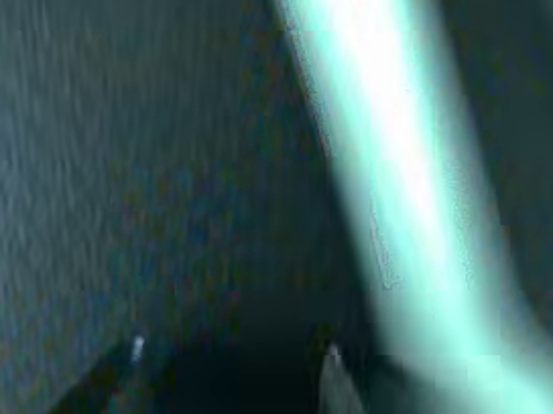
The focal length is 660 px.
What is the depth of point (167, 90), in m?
0.102
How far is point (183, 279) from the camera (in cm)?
10.0
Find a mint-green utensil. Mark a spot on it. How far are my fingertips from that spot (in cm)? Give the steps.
Where the fingertips would meet: at (232, 375), depth ~ 9.5 cm
Mint-green utensil: at (383, 116), depth ~ 10.2 cm
Forward = object depth - fingertip depth = 10.2 - 9.5 = 0.7 cm
Right of the fingertips ~ 2.3 cm
Down from the fingertips ~ -3.7 cm
Straight-line distance = sqrt(forward**2 + right**2 + down**2) = sqrt(0.7**2 + 2.3**2 + (-3.7)**2) = 4.4 cm
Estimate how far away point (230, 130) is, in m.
0.102
